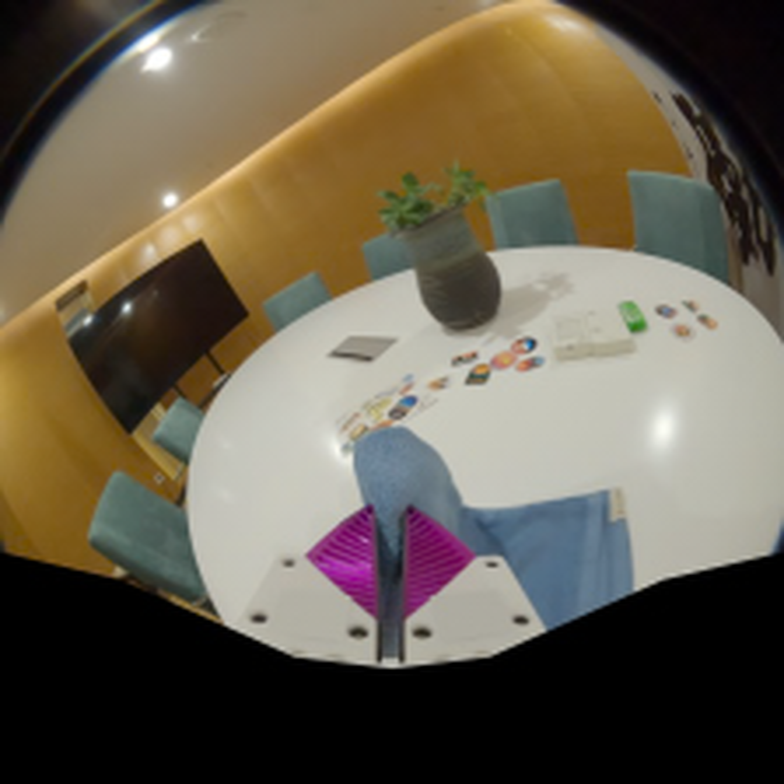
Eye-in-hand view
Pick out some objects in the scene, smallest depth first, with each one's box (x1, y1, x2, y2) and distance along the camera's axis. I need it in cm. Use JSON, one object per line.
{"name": "round colorful sticker", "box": [490, 350, 518, 371], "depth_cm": 55.7}
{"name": "round colorful sticker", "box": [511, 336, 536, 354], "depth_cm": 55.9}
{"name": "dark vase", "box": [396, 206, 500, 329], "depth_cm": 63.0}
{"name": "green potted plant", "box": [378, 161, 500, 329], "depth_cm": 63.0}
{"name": "gray notebook", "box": [329, 336, 396, 360], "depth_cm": 96.8}
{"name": "teal chair", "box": [486, 178, 578, 248], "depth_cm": 121.9}
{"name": "teal chair", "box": [150, 399, 203, 466], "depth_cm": 135.5}
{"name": "teal chair", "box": [360, 234, 413, 280], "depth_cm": 188.1}
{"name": "teal chair", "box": [262, 273, 332, 329], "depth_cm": 213.2}

